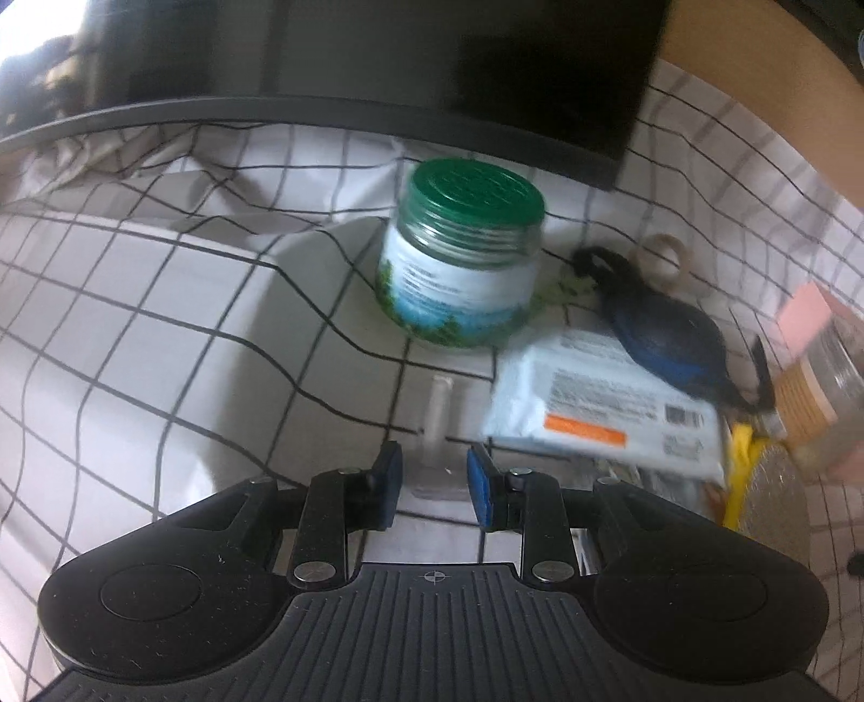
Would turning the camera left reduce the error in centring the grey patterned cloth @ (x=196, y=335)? Yes
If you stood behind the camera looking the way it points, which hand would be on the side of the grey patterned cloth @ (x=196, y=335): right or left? Left
